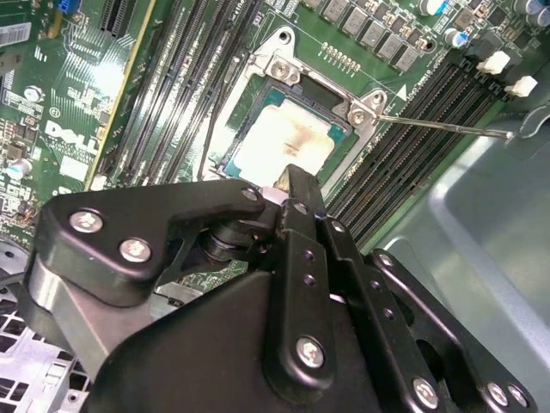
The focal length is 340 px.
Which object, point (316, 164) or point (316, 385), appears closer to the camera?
point (316, 385)

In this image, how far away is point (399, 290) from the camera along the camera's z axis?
0.109 m

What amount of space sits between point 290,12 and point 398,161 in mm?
99

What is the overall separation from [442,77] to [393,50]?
3.2 centimetres

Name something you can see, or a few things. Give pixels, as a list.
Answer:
- thin lever rod (447, 127)

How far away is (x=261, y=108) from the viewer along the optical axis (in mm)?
170

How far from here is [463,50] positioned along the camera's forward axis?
0.158m

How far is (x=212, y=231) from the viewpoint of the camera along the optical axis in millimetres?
106

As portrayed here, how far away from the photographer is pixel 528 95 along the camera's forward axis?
0.568ft

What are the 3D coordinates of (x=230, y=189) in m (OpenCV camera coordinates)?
(-0.014, -0.005, 0.110)

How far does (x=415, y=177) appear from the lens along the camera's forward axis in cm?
20.1

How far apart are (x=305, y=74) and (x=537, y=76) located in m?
0.121

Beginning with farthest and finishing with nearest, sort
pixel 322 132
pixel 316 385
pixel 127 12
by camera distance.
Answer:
pixel 322 132 > pixel 127 12 > pixel 316 385

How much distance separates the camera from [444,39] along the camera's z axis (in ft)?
0.528

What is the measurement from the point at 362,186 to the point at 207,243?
124mm

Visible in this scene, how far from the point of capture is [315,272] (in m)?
0.087

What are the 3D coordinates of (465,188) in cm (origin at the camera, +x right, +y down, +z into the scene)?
(10.9, -0.9, 19.1)

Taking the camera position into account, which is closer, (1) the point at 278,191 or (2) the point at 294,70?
(1) the point at 278,191
